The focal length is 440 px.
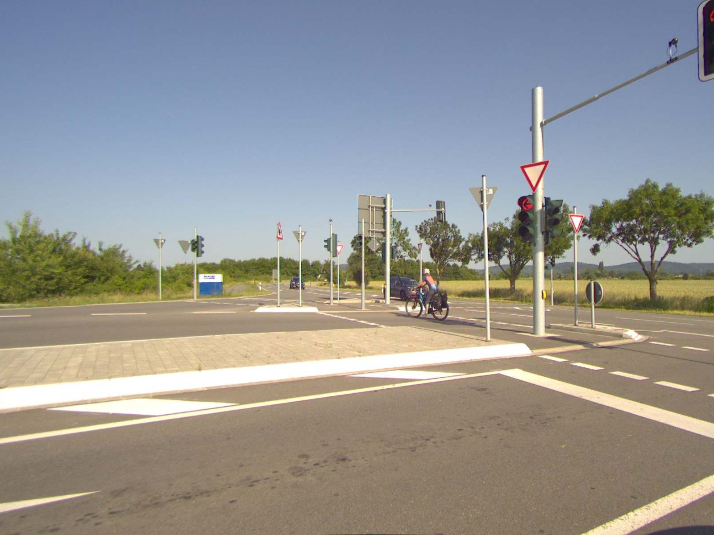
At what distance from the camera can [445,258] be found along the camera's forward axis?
58.2 meters

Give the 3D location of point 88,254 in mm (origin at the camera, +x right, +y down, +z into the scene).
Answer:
(-21336, -983, 35971)

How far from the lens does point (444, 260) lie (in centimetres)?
5829

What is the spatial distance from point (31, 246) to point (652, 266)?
43336mm

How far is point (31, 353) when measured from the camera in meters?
6.60

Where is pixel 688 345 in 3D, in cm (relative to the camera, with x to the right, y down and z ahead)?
(704, 159, 900)

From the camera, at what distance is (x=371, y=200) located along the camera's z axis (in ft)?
83.5

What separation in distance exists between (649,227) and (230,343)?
39150 mm

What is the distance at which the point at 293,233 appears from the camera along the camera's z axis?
18.4 meters

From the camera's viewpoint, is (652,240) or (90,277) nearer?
(652,240)

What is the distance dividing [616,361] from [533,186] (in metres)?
5.12

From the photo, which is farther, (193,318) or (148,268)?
(148,268)

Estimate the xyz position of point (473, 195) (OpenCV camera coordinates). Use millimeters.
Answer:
(2385, -1416, 8891)

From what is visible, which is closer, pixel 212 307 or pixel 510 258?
pixel 212 307

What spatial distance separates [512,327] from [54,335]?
35.3ft

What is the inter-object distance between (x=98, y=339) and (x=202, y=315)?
5805mm

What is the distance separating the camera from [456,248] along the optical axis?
5423 cm

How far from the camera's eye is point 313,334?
8.96 meters

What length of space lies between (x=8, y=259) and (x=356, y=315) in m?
24.6

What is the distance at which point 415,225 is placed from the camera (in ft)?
190

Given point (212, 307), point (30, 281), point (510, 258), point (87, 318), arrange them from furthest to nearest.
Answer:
1. point (510, 258)
2. point (30, 281)
3. point (212, 307)
4. point (87, 318)

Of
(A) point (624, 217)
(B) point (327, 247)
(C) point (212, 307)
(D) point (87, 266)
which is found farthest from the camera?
(D) point (87, 266)

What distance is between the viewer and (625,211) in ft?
106
